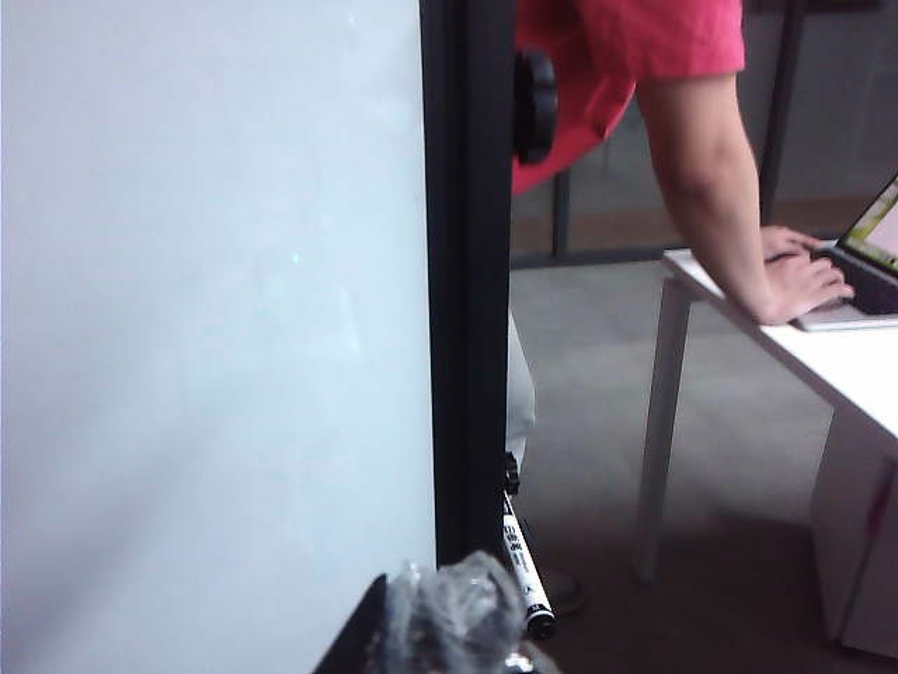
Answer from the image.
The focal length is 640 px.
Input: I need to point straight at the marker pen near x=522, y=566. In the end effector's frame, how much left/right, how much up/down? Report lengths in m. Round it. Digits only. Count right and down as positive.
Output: (0.04, 0.22)
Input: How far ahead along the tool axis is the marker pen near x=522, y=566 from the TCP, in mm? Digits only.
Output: 176
